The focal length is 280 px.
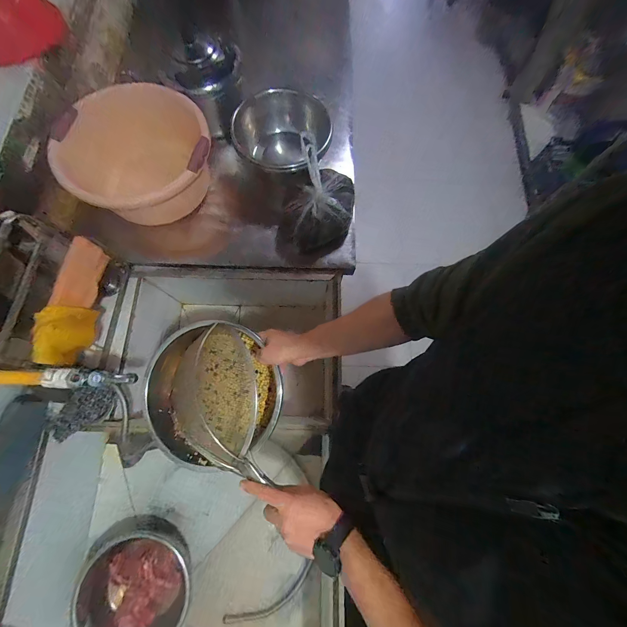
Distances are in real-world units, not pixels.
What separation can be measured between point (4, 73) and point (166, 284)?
56.4 cm

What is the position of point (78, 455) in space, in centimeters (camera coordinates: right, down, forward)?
(-66.5, 40.1, 79.8)

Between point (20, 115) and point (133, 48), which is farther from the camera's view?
point (133, 48)

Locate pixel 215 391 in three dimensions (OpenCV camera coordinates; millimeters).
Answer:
(-211, 168, 609)

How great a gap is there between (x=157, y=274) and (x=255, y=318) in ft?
1.134

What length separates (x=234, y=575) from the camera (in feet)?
2.614

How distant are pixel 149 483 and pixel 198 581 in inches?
11.71

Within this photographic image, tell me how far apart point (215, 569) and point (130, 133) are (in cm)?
121.0

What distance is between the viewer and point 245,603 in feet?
2.550

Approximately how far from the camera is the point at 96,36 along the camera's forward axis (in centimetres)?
87.4

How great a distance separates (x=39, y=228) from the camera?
59.4 centimetres

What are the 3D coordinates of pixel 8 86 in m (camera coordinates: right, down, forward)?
(-0.690, -0.513, 0.640)

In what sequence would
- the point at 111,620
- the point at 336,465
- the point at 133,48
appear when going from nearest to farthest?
the point at 336,465
the point at 111,620
the point at 133,48

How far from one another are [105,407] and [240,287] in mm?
486

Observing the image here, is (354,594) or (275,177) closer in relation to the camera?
(354,594)

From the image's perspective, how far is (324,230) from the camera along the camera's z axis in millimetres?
824

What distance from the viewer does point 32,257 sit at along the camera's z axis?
0.591 metres

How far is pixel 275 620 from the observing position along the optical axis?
0.768m

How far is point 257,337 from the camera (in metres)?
0.579

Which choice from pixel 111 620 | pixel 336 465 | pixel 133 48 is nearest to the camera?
pixel 336 465

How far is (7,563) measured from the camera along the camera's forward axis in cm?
62.2

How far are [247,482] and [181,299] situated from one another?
0.663 m
